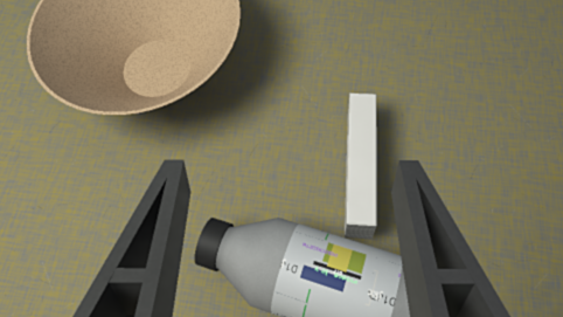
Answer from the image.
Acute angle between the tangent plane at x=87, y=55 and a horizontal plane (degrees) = 51
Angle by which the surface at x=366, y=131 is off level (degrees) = 0
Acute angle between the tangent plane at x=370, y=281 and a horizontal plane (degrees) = 6
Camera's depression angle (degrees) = 66
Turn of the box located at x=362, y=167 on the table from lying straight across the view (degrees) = 85
